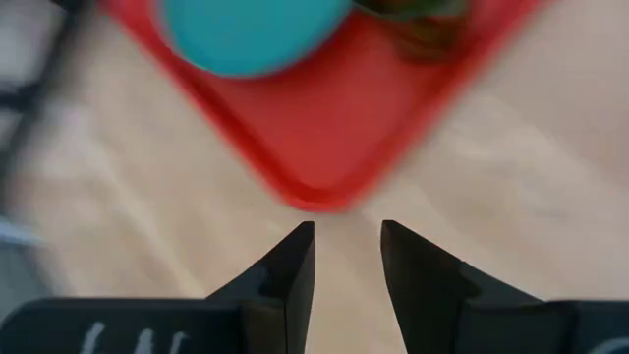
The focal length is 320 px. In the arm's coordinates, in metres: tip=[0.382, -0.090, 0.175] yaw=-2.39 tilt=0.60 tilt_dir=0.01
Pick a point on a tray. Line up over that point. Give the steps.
Tray: pixel (324, 128)
Spot straight below the gripper: (425, 206)
Error right in the image ≈ -0.093 m
Error up in the image ≈ 0.075 m
Image right, in the arm's axes = (cos(yaw), sin(yaw)) = (cos(-2.39), sin(-2.39)) = (-0.731, -0.683)
Image up, in the arm's axes = (-sin(yaw), cos(yaw)) = (0.683, -0.731)
Move = error right × image right + error up × image up = -0.093 × (-0.731, -0.683) + 0.075 × (0.683, -0.731) = (0.119, 0.009) m
Target = tip + move = (0.382, -0.090) + (0.119, 0.009) = (0.501, -0.081) m
Distance to move = √(0.119² + 0.009²) = 0.119 m
Already lined up (within 0.02 m)? 0.119 ≥ 0.02, so no
